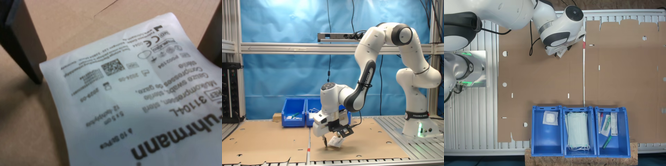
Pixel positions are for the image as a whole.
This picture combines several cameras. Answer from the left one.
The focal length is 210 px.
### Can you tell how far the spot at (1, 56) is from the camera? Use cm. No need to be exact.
approx. 12 centimeters

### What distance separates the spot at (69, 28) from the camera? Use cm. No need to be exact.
approx. 16 centimeters

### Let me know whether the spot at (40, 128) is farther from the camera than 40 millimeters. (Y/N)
Y

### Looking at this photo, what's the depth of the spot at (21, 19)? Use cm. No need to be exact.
approx. 9 centimeters

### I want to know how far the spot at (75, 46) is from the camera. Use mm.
approx. 144 millimeters

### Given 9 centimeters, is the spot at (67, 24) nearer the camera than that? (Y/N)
N

